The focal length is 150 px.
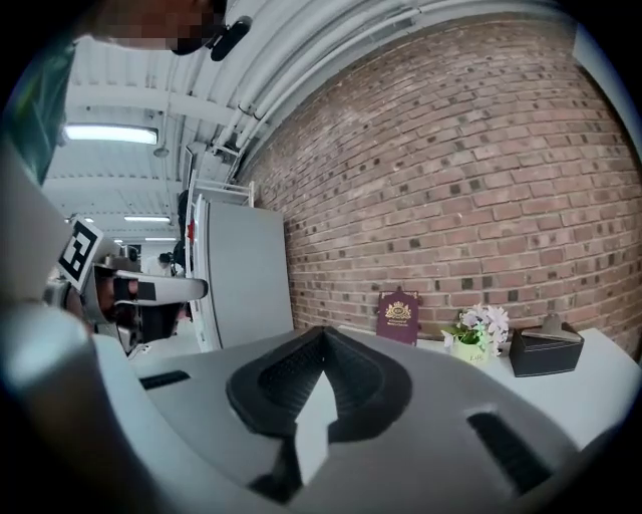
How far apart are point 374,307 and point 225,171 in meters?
2.519

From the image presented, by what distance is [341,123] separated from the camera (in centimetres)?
76.9

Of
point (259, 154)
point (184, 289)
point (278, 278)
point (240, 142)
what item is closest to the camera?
point (184, 289)

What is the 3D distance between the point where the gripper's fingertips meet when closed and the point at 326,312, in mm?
845

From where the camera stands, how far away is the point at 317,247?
926 millimetres

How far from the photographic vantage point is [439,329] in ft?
1.565

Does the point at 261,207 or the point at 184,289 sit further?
the point at 261,207

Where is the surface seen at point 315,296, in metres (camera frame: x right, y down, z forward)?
(-0.048, 0.290, 0.946)

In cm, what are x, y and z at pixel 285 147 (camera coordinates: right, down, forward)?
(-33.5, -93.2, 117.4)

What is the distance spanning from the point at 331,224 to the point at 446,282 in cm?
62.5

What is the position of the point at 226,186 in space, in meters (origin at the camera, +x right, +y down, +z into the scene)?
(-0.941, -0.635, 1.260)

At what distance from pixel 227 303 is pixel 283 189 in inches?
37.08

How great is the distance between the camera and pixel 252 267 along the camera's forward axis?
84.7cm

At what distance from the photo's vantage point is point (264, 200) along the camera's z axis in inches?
55.55

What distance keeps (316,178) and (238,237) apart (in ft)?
1.986

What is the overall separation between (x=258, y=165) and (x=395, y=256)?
175.5 cm

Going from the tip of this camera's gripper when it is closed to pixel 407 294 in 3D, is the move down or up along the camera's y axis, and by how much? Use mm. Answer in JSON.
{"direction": "down", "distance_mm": 116}

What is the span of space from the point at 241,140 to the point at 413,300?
80.14 inches

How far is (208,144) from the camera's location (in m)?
1.566

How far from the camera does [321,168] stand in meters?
0.889

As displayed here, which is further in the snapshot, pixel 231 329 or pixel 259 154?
pixel 259 154

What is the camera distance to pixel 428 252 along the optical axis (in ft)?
1.709

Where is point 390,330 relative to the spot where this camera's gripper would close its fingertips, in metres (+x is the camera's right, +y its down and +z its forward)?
(0.269, 0.254, 0.411)

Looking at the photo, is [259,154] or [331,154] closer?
[331,154]

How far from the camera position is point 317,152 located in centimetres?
91.0

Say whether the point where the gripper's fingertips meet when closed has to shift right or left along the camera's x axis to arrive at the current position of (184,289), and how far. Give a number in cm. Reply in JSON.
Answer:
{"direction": "left", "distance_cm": 14.2}

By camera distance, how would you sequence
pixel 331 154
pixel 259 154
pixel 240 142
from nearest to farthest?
pixel 331 154 < pixel 240 142 < pixel 259 154
